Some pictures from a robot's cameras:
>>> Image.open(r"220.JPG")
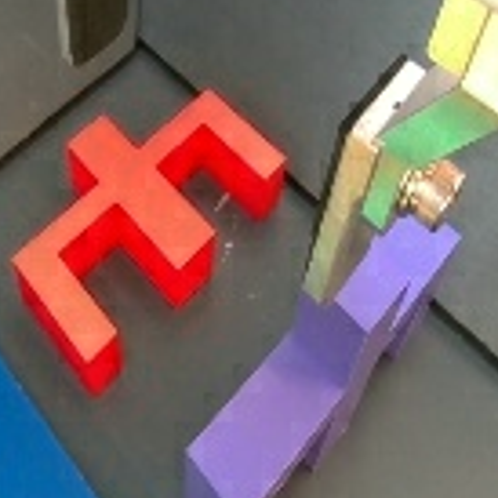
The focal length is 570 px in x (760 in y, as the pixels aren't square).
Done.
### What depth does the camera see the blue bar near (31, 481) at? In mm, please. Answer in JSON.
{"value_mm": 236}

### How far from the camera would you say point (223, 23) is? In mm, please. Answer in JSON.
{"value_mm": 403}

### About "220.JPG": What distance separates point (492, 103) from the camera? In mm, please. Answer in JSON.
{"value_mm": 104}

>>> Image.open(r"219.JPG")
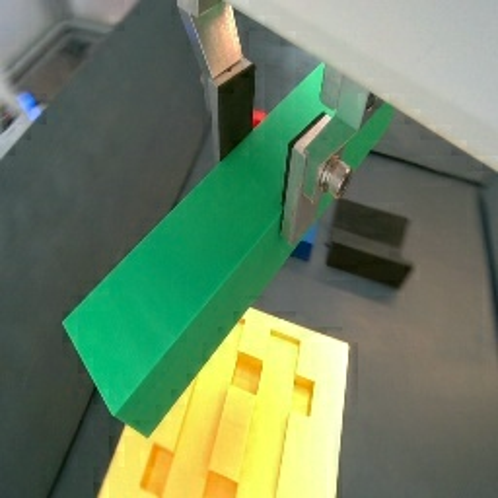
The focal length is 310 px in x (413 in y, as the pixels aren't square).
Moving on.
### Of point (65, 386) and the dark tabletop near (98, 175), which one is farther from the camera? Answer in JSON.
{"value": "dark tabletop near (98, 175)"}

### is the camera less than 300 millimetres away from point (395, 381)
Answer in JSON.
{"value": false}

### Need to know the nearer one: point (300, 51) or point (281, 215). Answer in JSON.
{"value": "point (281, 215)"}

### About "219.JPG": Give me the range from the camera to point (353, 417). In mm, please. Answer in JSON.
{"value_mm": 393}

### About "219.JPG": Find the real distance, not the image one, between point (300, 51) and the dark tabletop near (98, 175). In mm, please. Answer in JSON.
{"value_mm": 431}

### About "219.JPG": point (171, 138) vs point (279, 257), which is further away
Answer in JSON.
{"value": "point (171, 138)"}

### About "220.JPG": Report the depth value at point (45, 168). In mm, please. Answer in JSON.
{"value_mm": 368}

